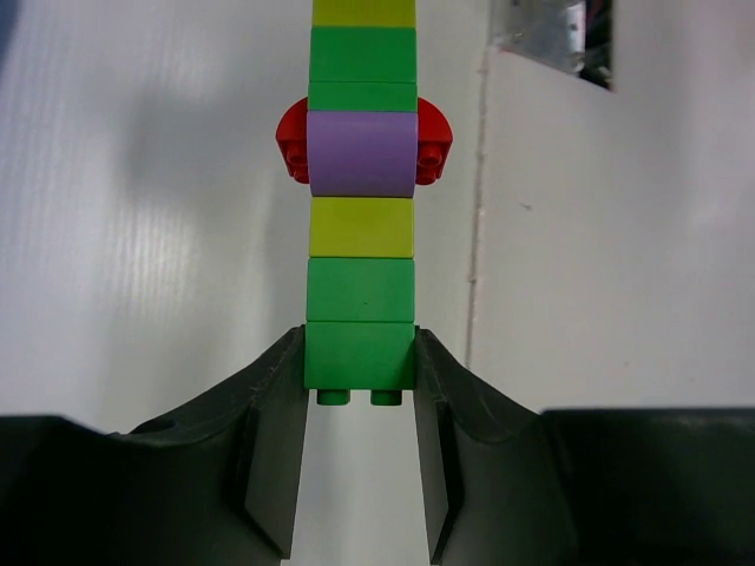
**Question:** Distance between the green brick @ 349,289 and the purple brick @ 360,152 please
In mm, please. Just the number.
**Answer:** 40

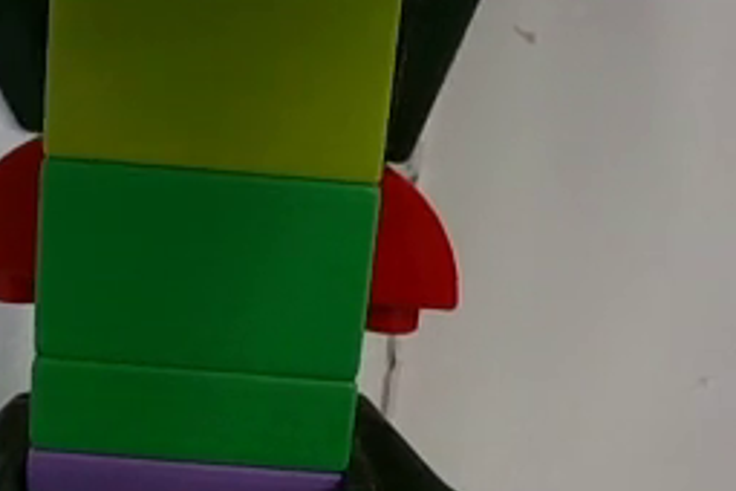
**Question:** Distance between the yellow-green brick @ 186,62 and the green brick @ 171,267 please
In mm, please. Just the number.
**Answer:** 19

